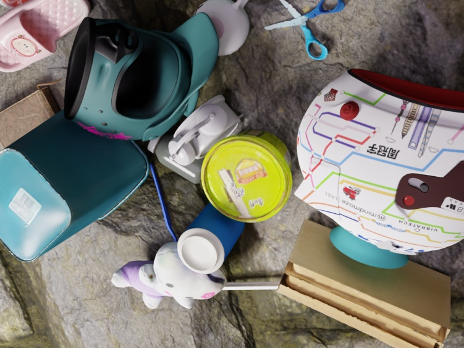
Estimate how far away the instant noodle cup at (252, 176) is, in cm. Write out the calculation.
Edge pixels: (250, 130), (250, 222)
True size ≈ 15.0 cm
Size in the image = 222 − 130 = 92 px
Focal length ≈ 570 px
Distance = focal length × true size / size in the image = 570 × 15.0 / 92 = 92.9 cm
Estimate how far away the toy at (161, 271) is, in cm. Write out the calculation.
Edge pixels: (111, 280), (226, 281)
True size ≈ 20.7 cm
Size in the image = √((226 − 111)² + (281 − 280)²) = 115 px
Distance = focal length × true size / size in the image = 570 × 20.7 / 115 = 102.6 cm
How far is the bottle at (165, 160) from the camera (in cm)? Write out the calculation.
Edge pixels: (149, 141), (199, 181)
True size ≈ 11.1 cm
Size in the image = √((199 − 149)² + (181 − 141)²) = 64 px
Distance = focal length × true size / size in the image = 570 × 11.1 / 64 = 98.9 cm
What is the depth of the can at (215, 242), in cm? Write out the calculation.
Edge pixels: (223, 214), (189, 268)
True size ≈ 10.7 cm
Size in the image = √((223 − 189)² + (268 − 214)²) = 64 px
Distance = focal length × true size / size in the image = 570 × 10.7 / 64 = 95.3 cm
